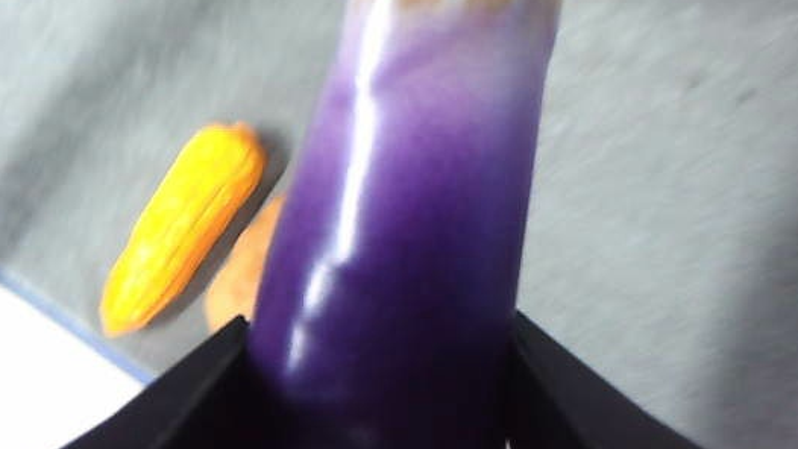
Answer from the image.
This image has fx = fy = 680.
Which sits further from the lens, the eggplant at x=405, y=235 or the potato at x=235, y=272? the potato
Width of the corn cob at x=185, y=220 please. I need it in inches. approximately 1.7 in
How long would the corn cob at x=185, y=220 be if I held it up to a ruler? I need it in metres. approximately 0.143 m
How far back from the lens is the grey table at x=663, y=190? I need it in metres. approximately 0.327 m
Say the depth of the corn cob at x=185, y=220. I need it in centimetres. approximately 38.9 cm
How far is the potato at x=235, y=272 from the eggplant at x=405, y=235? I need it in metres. approximately 0.263 m
